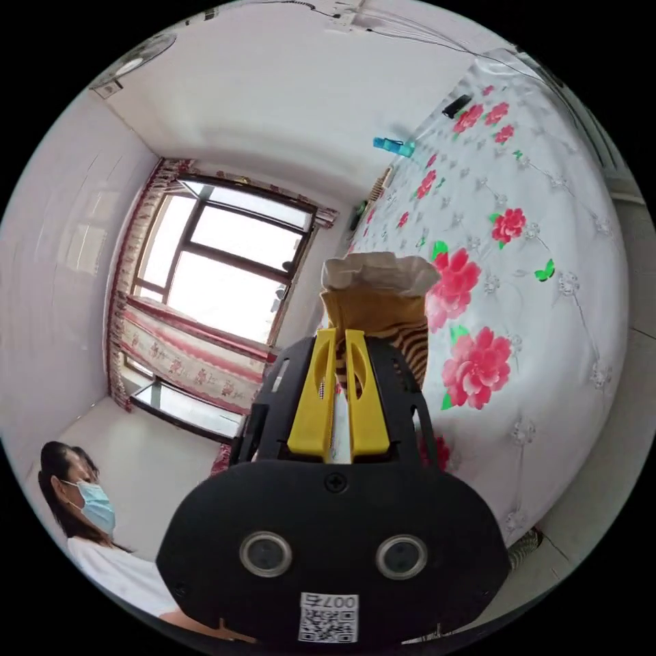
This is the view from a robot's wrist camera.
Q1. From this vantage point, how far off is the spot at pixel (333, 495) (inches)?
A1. 1.6 inches

